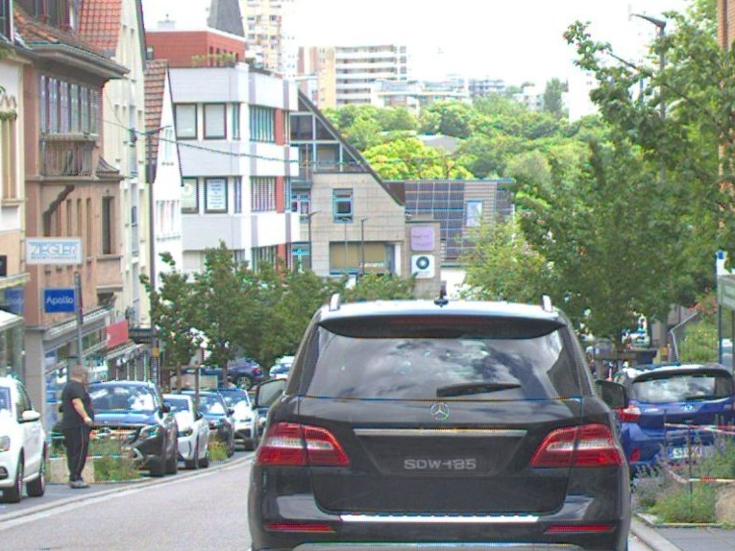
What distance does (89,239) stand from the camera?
73.7m

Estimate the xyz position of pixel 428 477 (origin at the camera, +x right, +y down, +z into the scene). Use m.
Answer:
(0.29, 0.96, 15.76)

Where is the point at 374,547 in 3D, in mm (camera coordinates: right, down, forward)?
(30, 1280, 15555)

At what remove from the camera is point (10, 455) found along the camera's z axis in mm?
37322

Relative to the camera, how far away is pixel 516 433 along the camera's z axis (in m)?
15.6

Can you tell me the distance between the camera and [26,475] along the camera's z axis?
123 ft

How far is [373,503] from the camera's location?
1567 centimetres

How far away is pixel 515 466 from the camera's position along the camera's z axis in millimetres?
15683

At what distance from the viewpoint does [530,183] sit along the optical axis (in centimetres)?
5073

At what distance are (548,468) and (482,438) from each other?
0.34 m

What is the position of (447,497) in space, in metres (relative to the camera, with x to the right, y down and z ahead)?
(0.38, 1.05, 15.58)

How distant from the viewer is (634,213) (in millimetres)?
49425

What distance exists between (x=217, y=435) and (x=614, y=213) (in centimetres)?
1524

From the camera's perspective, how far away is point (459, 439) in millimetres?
15593
